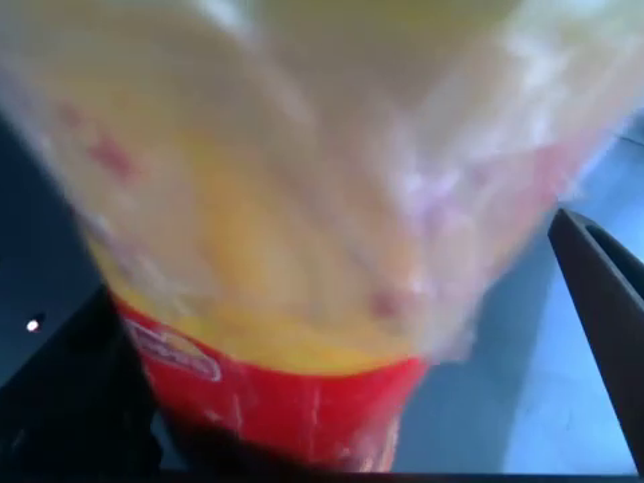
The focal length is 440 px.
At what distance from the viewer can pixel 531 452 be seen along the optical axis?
192mm

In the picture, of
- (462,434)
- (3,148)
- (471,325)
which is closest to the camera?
(3,148)

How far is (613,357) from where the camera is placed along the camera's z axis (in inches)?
3.72

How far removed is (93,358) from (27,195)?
0.172ft

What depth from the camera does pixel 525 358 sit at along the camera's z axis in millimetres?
225

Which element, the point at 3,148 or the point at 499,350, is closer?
the point at 3,148

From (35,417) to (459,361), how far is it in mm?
194

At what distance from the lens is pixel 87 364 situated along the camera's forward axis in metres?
0.08

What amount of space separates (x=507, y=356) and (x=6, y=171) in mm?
223

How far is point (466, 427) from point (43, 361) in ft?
0.58

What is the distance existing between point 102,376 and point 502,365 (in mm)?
200

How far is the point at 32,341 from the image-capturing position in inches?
5.04

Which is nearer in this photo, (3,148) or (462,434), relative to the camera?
(3,148)

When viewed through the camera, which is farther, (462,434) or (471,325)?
(471,325)

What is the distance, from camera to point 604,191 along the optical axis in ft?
1.11

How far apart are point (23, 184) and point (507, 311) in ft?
0.76

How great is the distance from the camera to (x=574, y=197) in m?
0.33

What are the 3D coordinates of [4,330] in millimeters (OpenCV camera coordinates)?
(-83, 23, 118)

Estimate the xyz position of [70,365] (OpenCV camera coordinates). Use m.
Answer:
(-0.043, 0.021, 0.078)

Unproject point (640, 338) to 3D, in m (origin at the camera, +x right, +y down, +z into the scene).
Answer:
(0.065, 0.020, 0.085)

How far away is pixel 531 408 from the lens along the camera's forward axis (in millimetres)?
207

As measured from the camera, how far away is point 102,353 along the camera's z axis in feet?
0.27

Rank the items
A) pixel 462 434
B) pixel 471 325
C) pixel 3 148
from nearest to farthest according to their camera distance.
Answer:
pixel 3 148 < pixel 462 434 < pixel 471 325
